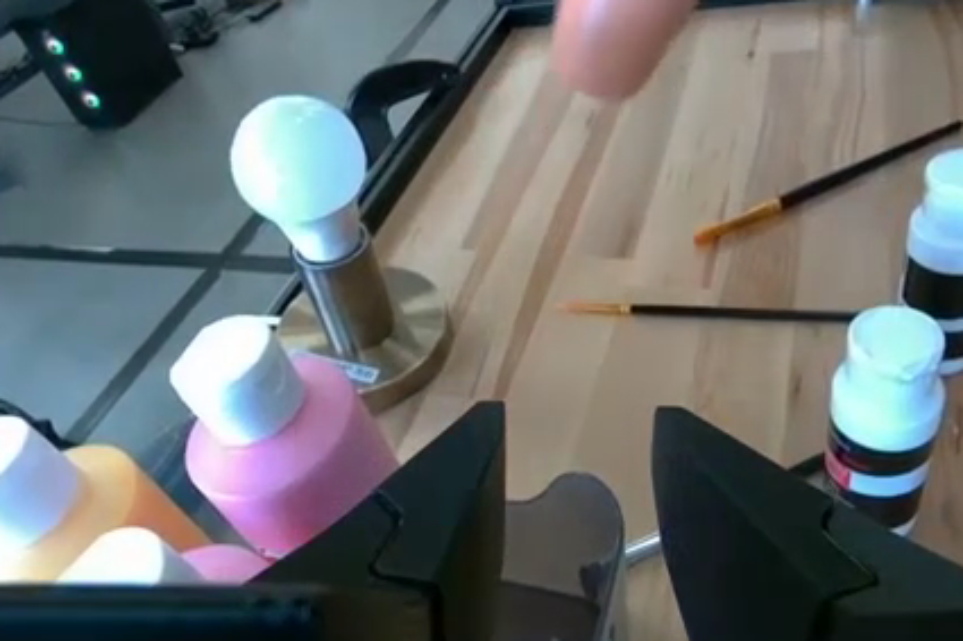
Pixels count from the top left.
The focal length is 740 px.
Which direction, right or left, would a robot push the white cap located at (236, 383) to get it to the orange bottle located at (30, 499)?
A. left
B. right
A
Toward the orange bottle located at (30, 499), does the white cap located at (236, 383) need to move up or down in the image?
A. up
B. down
B
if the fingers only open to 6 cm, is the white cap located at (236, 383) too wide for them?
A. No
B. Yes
A
